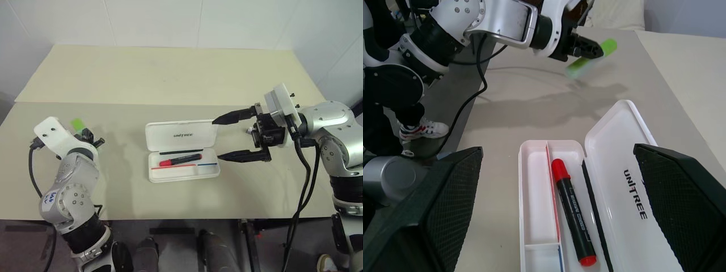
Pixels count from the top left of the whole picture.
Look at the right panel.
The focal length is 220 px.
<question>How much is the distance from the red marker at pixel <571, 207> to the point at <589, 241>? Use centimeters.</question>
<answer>3.9 centimetres</answer>
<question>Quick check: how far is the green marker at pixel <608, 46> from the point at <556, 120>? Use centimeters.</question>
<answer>14.0 centimetres</answer>
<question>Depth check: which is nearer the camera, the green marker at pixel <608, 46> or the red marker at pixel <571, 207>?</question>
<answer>The red marker</answer>
